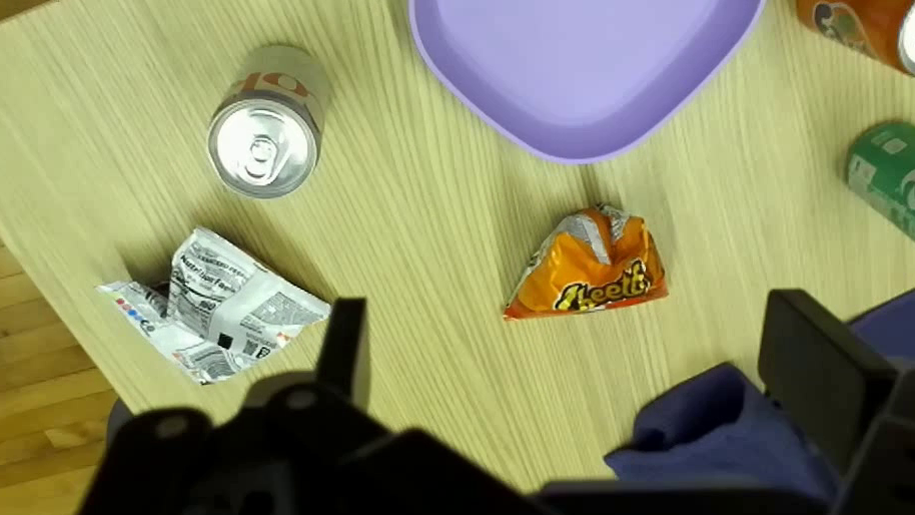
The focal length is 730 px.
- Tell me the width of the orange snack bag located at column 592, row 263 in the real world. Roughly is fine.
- Around 8 cm, I'd say.
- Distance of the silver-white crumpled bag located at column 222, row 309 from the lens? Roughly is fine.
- Roughly 50 cm.
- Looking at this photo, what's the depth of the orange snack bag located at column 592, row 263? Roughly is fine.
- About 45 cm.
